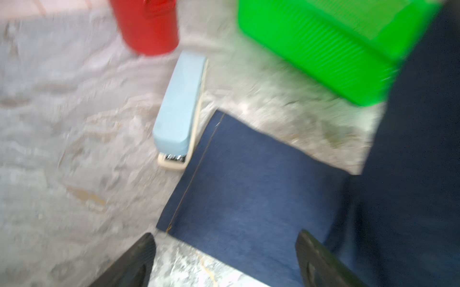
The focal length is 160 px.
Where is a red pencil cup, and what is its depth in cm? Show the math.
Location: (146, 18)
Opposite edges: (119, 27), (177, 27)
Span in the image = 177 - 119 = 58 px
Real span ≈ 7.7 cm
Depth = focal length · real span / span in the image = 160 · 7.7 / 58 = 21.2 cm
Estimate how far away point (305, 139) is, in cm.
25.1
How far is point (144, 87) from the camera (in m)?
0.231
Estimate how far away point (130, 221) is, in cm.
17.2
